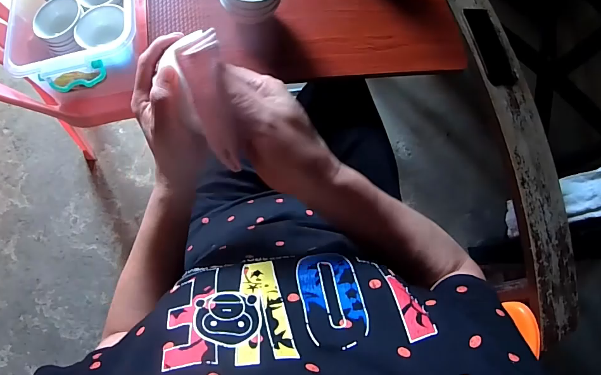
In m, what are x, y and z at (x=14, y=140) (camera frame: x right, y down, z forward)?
(-0.907, -0.132, 0.997)

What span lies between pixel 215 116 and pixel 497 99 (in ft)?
2.144

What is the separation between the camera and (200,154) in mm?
350

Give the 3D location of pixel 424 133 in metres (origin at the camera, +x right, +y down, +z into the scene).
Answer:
(0.427, -0.173, 1.278)

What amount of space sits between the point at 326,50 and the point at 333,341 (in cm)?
49.3

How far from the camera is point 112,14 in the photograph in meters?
0.567

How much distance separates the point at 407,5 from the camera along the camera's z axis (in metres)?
0.671

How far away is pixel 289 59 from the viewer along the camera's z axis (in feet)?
2.022

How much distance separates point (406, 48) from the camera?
65.4cm

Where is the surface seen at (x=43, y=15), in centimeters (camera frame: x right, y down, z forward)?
(-46.5, -31.4, 55.0)

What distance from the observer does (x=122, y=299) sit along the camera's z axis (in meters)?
0.379

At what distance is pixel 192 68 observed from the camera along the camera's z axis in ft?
0.859

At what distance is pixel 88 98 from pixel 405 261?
0.643 metres

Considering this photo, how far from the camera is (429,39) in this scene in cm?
66.2

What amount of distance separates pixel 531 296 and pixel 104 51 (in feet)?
2.953

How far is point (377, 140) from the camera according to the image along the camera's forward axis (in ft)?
2.189
